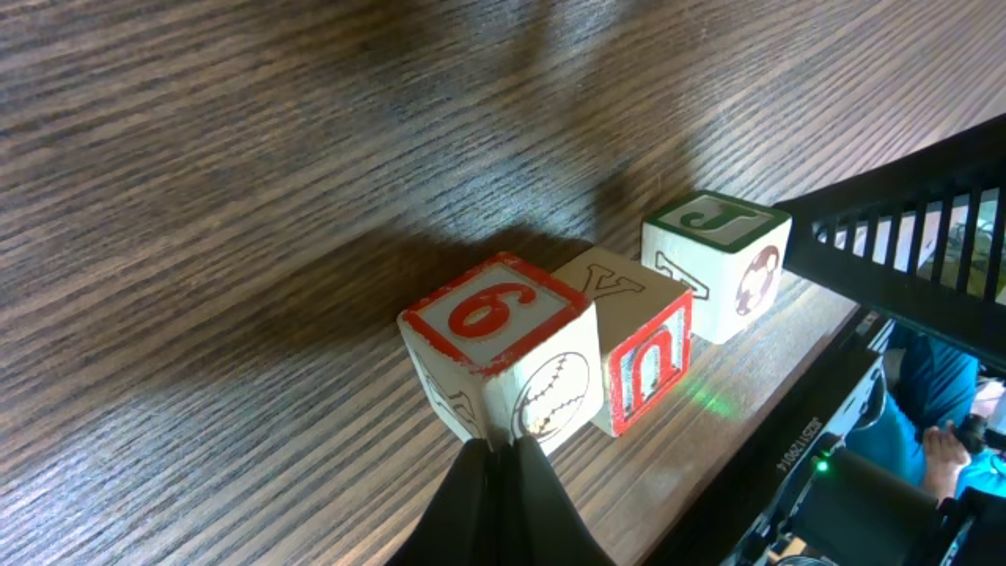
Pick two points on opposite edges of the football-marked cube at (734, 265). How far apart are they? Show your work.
Actual span ≈ 3.9 cm
Opposite edges: (685, 199), (766, 307)
Apparent span = √((766 - 685)² + (307 - 199)²) = 135 px
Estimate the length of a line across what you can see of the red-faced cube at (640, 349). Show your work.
Actual span ≈ 3.8 cm
Opposite edges: (615, 255), (655, 404)
Apparent span = √((655 - 615)² + (404 - 255)²) = 154 px
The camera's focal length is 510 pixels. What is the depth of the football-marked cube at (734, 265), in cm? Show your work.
Distance = focal length · actual span / apparent span = 510 · 3.9 / 135 = 14.7 cm
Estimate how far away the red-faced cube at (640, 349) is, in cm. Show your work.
Distance = focal length · actual span / apparent span = 510 · 3.8 / 154 = 12.6 cm
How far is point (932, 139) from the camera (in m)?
0.318
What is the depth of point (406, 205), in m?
0.096
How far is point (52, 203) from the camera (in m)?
0.064
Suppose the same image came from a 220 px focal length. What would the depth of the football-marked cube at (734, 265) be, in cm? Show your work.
Distance = focal length · actual span / apparent span = 220 · 3.9 / 135 = 6.4 cm
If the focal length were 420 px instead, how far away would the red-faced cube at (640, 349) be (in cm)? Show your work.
Distance = focal length · actual span / apparent span = 420 · 3.8 / 154 = 10.4 cm
